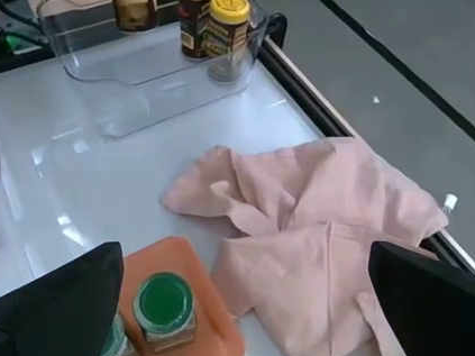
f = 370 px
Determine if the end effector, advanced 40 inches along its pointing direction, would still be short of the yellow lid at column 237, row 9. no
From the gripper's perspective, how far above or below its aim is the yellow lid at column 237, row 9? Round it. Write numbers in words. up by four inches
